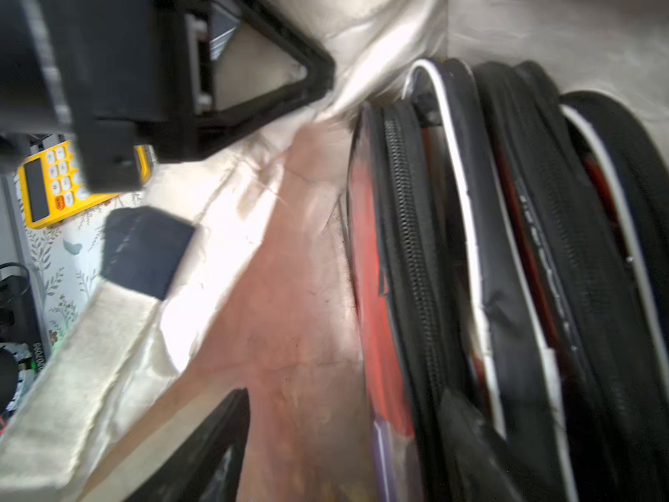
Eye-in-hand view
Counting only the direction the gripper points, the yellow calculator at (55,192) is ahead of the jaw tips by 23.5 centimeters.
For the fingers to line up with the yellow calculator at (55,192), the hand should shift 32.4 centimeters left.
